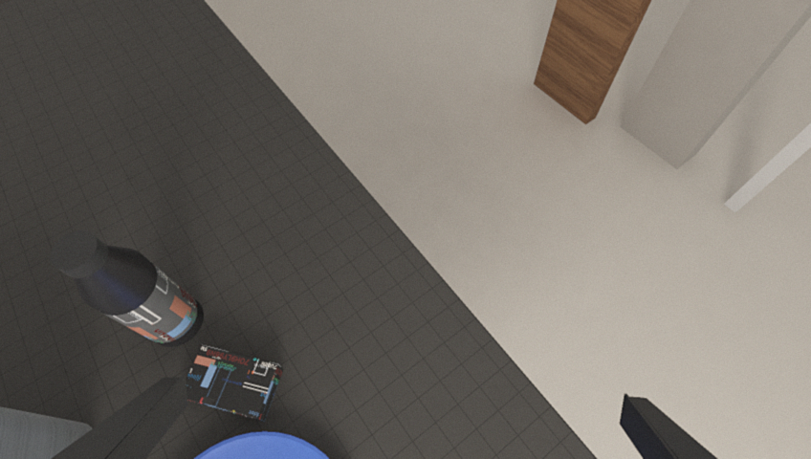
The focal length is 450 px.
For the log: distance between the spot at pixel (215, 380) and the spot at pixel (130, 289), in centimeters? 10.7 cm
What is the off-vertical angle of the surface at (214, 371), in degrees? 90°
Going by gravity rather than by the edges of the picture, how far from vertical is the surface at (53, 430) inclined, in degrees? 0°
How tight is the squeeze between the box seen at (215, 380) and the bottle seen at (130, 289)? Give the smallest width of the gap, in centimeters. 2.3 cm
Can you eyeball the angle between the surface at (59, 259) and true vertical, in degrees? 90°
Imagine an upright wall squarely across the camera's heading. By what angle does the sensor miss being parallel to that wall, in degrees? 60°
